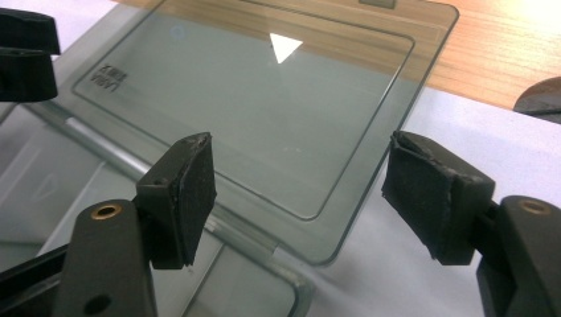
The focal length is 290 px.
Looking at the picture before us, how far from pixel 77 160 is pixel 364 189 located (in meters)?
0.155

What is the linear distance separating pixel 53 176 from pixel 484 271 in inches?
7.46

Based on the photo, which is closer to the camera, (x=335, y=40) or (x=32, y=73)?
(x=32, y=73)

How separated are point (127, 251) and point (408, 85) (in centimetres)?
13.7

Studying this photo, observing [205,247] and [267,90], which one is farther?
[267,90]

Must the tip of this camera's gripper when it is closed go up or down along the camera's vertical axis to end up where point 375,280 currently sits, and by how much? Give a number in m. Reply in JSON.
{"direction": "down", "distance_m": 0.043}

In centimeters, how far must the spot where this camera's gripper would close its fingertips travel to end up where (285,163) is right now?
3.2

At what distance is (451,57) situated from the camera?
0.162 meters

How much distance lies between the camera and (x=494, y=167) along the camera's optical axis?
119 millimetres

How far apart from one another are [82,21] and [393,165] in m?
0.275

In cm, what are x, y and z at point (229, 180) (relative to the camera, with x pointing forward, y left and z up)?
(14.7, 2.6, -1.1)

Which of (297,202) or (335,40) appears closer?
(297,202)

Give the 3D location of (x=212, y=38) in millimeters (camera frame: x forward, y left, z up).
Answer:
(189, 45, 79)

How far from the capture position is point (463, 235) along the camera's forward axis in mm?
70

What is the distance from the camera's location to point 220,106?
0.167m

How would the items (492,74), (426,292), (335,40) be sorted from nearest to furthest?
(426,292), (492,74), (335,40)

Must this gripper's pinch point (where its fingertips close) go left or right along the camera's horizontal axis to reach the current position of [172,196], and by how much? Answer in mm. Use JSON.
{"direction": "left", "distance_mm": 35}

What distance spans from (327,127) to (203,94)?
0.079 m

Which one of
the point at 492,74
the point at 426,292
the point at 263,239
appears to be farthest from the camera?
the point at 492,74

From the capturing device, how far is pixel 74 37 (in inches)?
9.22

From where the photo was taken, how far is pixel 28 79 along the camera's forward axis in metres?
0.132

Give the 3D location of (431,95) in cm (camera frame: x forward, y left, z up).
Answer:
(13.6, -7.2, 3.0)

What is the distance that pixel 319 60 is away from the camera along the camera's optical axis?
0.524ft

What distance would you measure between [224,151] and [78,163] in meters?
0.084

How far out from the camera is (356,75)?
150 millimetres

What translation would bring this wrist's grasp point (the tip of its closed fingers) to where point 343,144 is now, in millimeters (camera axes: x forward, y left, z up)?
(27, -22, 13)

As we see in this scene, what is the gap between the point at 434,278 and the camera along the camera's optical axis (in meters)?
0.111
